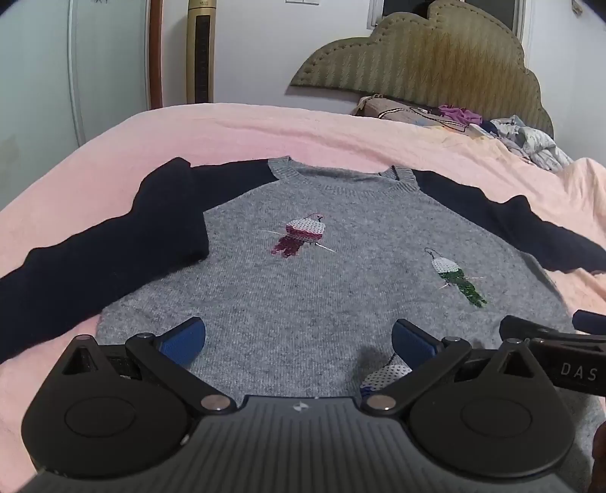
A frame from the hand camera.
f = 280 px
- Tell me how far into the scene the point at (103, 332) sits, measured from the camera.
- 13.6 centimeters
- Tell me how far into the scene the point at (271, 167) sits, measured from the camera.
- 33.0 centimeters
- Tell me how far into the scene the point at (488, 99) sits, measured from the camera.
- 128.5 centimeters
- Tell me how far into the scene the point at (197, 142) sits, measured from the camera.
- 37.5 centimeters
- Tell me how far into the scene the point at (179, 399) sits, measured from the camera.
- 6.1 centimeters
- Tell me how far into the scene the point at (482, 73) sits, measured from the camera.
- 117.6 centimeters
